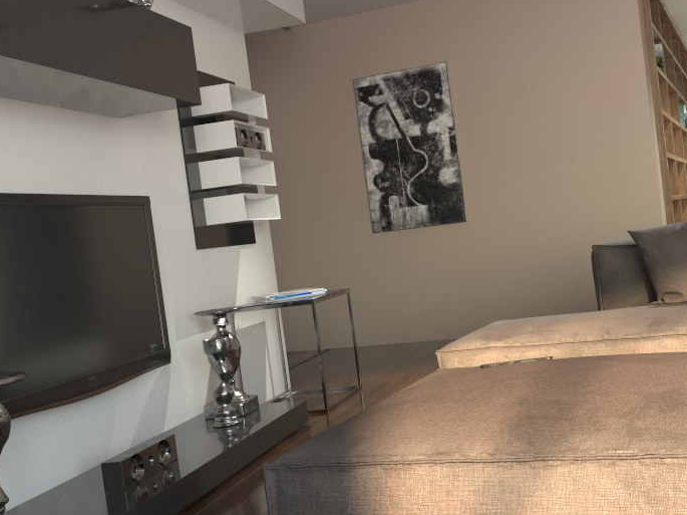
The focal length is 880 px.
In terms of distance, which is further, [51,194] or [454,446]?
[51,194]

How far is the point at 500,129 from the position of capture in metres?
6.24

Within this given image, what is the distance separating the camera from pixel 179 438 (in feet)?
12.2

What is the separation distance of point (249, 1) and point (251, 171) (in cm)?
89

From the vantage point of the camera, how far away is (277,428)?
12.6ft

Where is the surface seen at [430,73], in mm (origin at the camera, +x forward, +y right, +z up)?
(6413, 639, 1339)

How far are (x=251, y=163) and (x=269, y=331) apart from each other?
3.25 ft

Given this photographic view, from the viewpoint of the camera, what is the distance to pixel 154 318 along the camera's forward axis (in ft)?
12.1

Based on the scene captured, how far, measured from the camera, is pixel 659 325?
297 centimetres

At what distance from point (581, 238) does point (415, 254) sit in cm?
126

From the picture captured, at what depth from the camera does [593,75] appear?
5.92 meters

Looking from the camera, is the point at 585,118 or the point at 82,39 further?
the point at 585,118

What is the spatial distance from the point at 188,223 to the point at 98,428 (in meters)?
1.20

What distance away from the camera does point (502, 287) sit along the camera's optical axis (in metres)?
6.32

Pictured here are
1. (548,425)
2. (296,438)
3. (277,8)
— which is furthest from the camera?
(277,8)

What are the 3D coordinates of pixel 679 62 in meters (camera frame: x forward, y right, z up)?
(8.48, 3.35, 1.95)

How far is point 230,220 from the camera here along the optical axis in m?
4.47

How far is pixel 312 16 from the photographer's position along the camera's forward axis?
663 centimetres

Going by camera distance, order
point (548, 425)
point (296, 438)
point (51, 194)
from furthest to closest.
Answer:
point (296, 438)
point (51, 194)
point (548, 425)

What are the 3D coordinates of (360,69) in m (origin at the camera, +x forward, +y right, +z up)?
(6.70, 0.14, 1.41)

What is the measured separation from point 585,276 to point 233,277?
2603 millimetres

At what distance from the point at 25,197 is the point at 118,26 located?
0.68 meters
